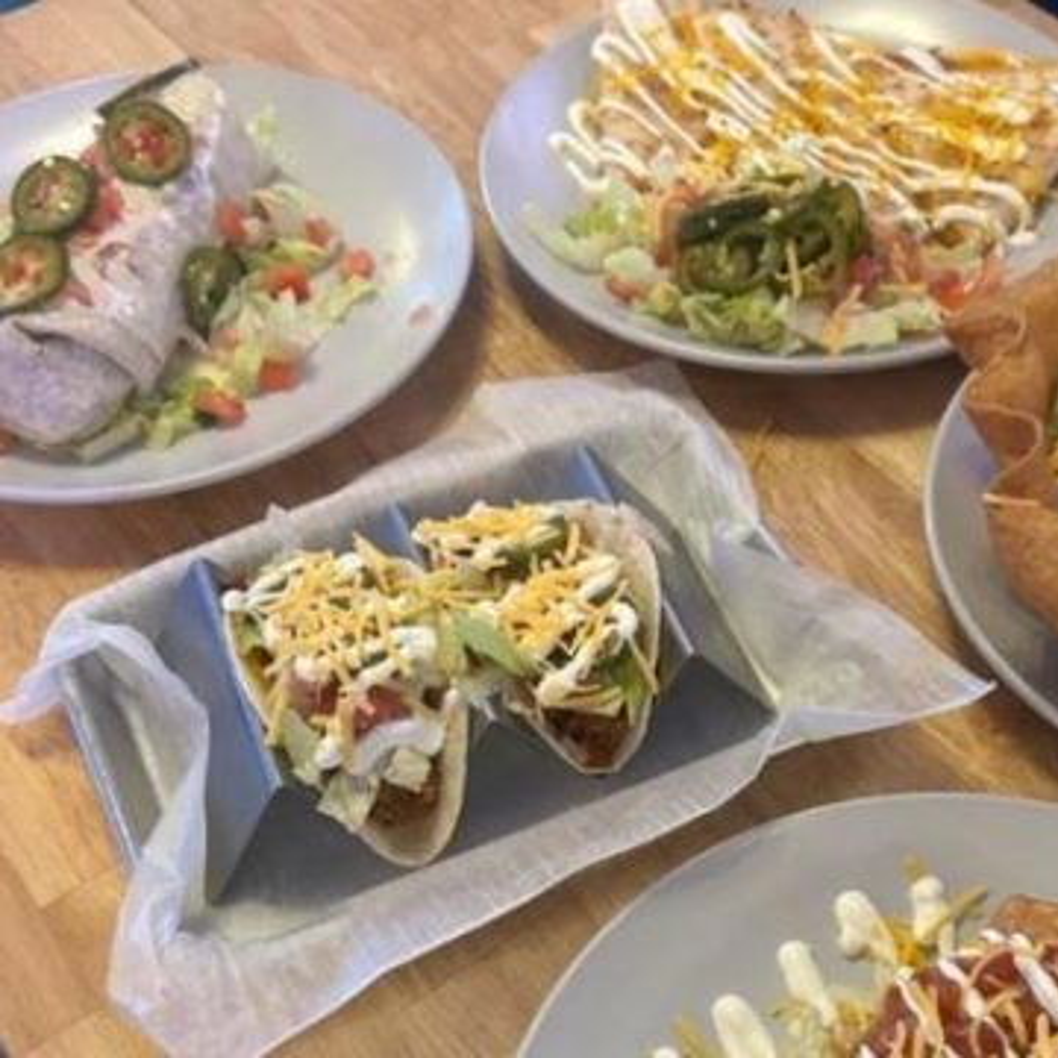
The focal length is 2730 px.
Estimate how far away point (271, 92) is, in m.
1.175
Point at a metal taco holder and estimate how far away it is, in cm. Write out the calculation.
Location: (498, 756)
Edge pixels: (98, 792), (739, 645)
Span in pixels = √((739 - 98)² + (792 - 645)²) = 658 px
Real span ≈ 22.0 cm
Distance from the camera = focal length · real span / span in pixels = 2730 · 22.0 / 658 = 91.3 cm
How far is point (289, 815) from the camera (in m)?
0.887
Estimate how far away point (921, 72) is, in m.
1.198
